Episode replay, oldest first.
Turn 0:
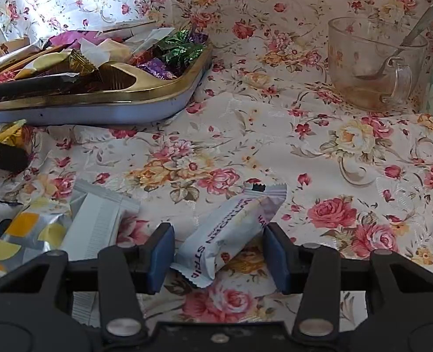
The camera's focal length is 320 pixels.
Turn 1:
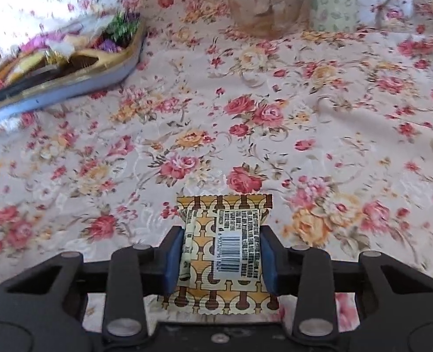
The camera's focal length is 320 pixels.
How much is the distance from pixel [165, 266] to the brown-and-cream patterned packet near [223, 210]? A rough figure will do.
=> 5 cm.
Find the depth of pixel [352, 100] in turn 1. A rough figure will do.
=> 28 cm.
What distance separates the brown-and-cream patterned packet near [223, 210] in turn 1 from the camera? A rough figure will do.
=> 14 cm.
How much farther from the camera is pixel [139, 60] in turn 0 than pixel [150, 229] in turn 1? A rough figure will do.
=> 6 cm.
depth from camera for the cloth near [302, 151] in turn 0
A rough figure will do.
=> 23 cm.
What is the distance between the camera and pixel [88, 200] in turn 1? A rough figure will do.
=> 25 cm.
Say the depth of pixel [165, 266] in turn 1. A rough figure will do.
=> 9 cm.
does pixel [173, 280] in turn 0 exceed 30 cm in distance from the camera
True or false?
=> False.
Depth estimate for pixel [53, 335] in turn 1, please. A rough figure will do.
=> 5 cm.
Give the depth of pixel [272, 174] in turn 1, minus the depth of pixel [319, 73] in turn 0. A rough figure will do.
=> -11 cm.
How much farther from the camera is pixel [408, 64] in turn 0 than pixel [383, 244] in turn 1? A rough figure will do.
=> 5 cm.
